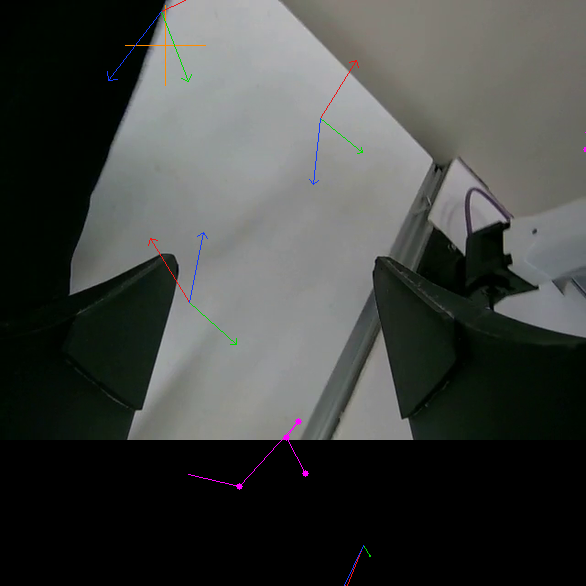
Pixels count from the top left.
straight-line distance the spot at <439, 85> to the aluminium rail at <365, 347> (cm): 45.4
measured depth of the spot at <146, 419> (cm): 30.2
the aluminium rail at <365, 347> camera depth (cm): 44.0
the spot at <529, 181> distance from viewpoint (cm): 64.7
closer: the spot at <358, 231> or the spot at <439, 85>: spot at <358, 231>
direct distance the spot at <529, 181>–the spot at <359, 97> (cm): 34.9
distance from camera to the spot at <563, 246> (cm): 34.0
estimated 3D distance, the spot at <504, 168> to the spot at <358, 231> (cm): 35.4
